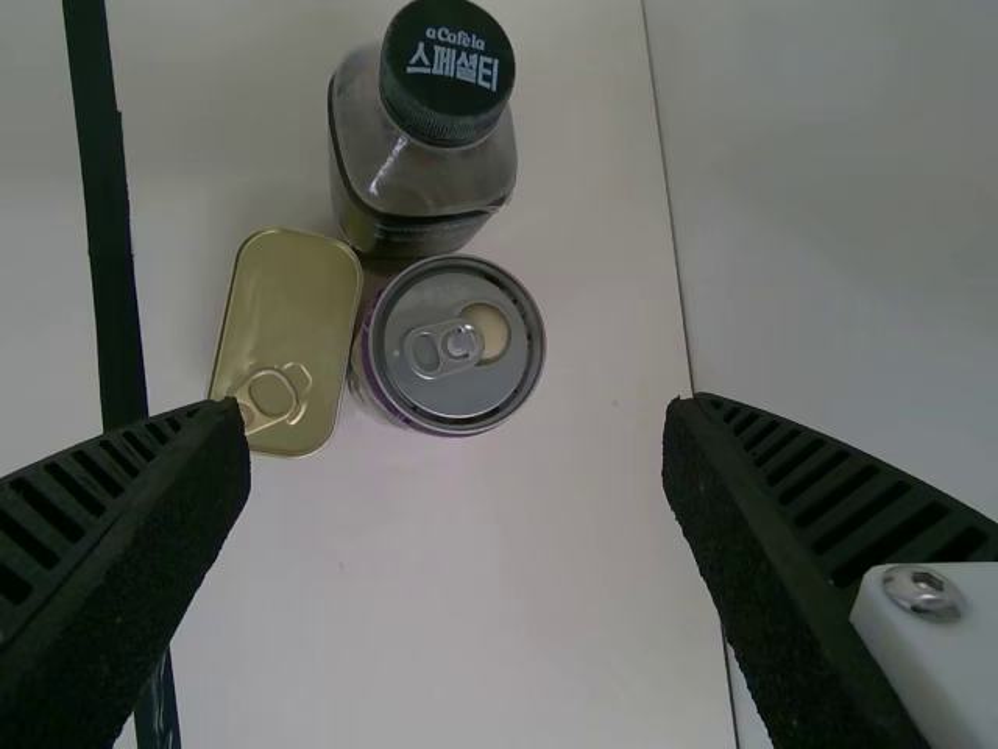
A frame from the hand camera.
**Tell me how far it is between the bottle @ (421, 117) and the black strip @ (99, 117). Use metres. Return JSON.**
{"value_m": 0.218}

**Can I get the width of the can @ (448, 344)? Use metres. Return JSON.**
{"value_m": 0.057}

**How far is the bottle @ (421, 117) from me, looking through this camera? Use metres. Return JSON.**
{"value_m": 0.180}

